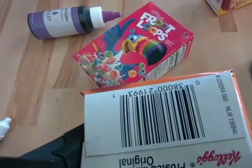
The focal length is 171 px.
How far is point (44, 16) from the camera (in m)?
0.22
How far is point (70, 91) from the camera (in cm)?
21.5
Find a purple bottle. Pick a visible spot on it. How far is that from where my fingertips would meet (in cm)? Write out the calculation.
Where the fingertips would meet: pixel (162, 122), depth ≈ 10.9 cm
Purple bottle: pixel (68, 23), depth ≈ 22.0 cm
Ahead = object depth − fingertip depth = 22.0 − 10.9 = 11.1 cm
Right of the fingertips ≈ -11.1 cm
Down from the fingertips ≈ -10.9 cm
Total distance = √(ahead² + right² + down²) = √(11.1² + (-11.1)² + (-10.9)²) = 19.1 cm
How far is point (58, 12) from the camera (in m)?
0.22
